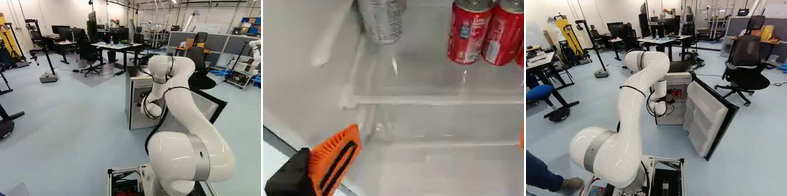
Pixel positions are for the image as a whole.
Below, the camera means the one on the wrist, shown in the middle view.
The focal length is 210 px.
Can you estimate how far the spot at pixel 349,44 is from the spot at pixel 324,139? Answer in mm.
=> 146
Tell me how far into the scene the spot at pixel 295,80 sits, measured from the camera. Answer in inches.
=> 8.5
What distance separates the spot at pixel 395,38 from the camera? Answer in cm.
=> 37.4
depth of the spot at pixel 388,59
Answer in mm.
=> 364
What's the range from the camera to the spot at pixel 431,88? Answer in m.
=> 0.315
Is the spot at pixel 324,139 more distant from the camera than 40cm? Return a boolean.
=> false
